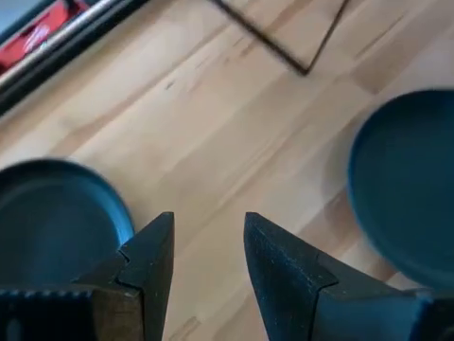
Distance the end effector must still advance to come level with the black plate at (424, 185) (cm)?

18.4

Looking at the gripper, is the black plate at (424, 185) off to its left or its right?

right

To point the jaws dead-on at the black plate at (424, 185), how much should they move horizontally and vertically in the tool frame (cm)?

22.7 to the right / 5.9 down

